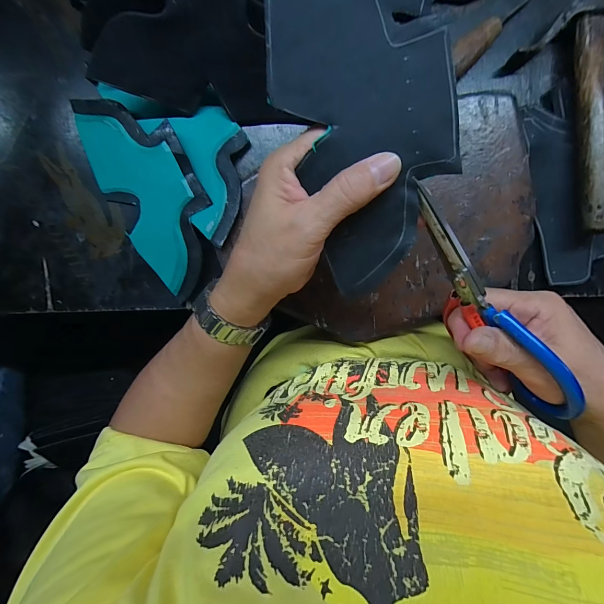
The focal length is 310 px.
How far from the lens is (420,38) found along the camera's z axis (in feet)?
0.51

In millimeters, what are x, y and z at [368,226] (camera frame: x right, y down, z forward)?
(40, -45, 188)

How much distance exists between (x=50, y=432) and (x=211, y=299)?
0.44 meters

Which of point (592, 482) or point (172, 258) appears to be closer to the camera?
point (592, 482)

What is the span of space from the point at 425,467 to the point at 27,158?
39.8 centimetres

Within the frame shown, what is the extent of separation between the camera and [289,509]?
0.517 ft

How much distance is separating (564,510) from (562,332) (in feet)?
0.33

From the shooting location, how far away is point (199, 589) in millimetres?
137

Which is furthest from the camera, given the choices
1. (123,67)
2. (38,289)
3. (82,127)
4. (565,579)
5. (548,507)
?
(38,289)

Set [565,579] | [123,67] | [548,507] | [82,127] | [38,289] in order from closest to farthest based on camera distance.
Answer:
[565,579], [548,507], [123,67], [82,127], [38,289]

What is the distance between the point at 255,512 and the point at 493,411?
15.6cm

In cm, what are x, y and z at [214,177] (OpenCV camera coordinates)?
(-7.4, -10.5, 26.4)

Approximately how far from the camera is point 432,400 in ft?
0.70

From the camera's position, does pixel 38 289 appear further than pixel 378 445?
Yes

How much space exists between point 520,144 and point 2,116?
0.45 meters

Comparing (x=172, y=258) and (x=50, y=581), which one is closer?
(x=50, y=581)

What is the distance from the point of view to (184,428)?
251 millimetres

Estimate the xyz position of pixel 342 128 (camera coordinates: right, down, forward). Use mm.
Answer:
(22, -93, 168)

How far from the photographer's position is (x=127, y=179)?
0.900ft

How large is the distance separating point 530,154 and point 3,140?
46.3 cm

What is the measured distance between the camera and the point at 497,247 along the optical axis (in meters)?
0.27

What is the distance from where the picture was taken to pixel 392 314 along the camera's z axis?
0.28m

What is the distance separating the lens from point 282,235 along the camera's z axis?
0.17m
